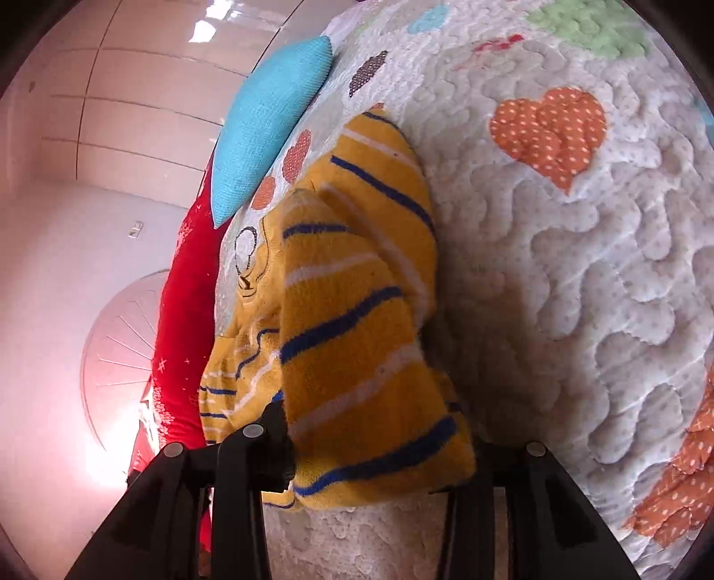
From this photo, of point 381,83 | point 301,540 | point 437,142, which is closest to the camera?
point 437,142

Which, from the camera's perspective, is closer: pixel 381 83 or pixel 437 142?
pixel 437 142

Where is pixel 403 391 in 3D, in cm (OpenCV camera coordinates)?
(1.4, 2.4, 7.4)

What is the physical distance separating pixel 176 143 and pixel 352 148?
2216mm

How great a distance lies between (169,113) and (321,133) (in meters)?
1.99

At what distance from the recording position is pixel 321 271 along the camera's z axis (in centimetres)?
8.8

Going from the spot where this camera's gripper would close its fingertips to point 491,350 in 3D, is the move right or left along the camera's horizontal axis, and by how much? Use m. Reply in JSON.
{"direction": "right", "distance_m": 0.050}

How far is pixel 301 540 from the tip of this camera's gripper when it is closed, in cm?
16.5

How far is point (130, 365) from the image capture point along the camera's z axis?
3.754 feet

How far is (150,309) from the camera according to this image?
1.39m

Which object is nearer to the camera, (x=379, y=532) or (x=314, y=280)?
(x=314, y=280)

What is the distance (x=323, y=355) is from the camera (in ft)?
0.26

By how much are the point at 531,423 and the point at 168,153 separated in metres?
2.43

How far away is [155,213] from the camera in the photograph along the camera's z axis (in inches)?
69.80

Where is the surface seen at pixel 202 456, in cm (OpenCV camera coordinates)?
(-4.8, 4.8, 7.0)

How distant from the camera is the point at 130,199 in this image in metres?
1.65

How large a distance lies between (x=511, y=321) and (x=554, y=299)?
0.71 inches

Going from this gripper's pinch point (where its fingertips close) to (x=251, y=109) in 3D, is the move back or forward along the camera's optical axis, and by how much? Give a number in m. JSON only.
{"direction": "forward", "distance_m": 0.232}

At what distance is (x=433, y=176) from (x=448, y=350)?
3.52 inches

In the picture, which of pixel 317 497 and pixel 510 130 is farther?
pixel 510 130

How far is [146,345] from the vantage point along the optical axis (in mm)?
1265

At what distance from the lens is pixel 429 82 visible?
13.9 cm

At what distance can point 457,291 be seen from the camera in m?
0.11

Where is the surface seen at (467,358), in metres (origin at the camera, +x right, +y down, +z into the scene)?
(0.044, 0.019, 0.098)

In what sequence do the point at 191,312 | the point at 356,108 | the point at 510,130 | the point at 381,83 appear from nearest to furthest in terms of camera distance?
the point at 510,130
the point at 381,83
the point at 356,108
the point at 191,312

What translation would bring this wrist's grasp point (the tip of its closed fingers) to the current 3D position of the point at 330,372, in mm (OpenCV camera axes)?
(-7, -18, -52)

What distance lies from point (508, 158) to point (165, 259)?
85.20 inches
